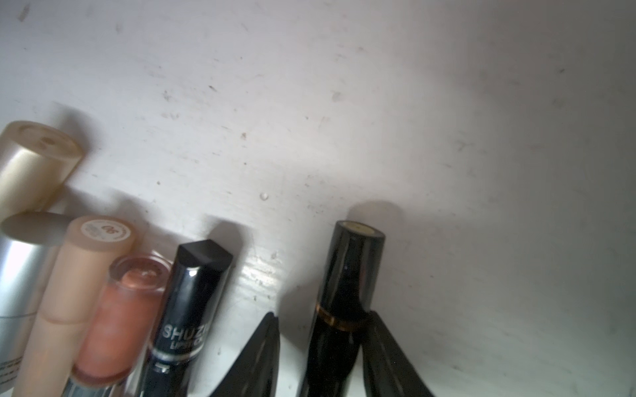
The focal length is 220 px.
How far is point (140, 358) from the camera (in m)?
0.10
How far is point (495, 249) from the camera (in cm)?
9.0
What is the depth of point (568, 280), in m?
0.09
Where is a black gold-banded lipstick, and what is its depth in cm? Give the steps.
Location: (341, 316)
Edge pixels: (316, 306), (368, 318)
Apparent span = √((368 - 316)² + (318 - 306)²) = 53 px
Physical span ≈ 1.9 cm
Distance from the camera = focal length × physical span / apparent span = 220 × 1.9 / 53 = 7.9 cm
